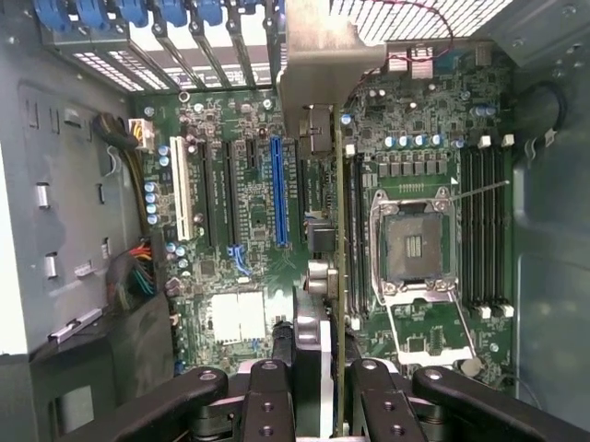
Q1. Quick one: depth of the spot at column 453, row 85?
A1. The depth is 12.2 inches.

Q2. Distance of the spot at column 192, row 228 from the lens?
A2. Looks like 12.3 inches.

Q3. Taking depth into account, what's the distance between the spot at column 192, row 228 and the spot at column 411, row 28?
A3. About 9.0 inches.

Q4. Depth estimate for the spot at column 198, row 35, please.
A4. It's roughly 7.8 inches from the lens.

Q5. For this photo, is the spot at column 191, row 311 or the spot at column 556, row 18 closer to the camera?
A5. The spot at column 556, row 18 sits closer.

